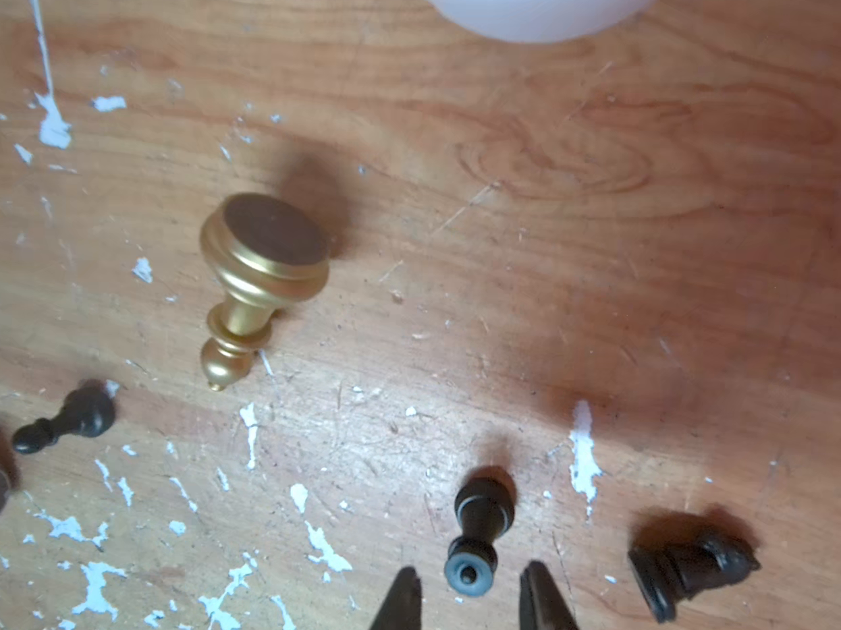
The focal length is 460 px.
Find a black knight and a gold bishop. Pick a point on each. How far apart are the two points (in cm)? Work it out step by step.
Black knight: pixel (691, 568), depth ≈ 11.8 cm
Gold bishop: pixel (259, 273), depth ≈ 10.2 cm
Difference in the image plane ≈ 12.6 cm
Depth difference = 11.8 - 10.2 = 1.6 cm
Distance = √(difference in the image plane² + depth difference²) = √(12.6² + 1.6²) = 12.7 cm
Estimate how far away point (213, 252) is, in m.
0.102
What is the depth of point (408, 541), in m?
0.145
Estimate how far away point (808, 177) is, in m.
0.102
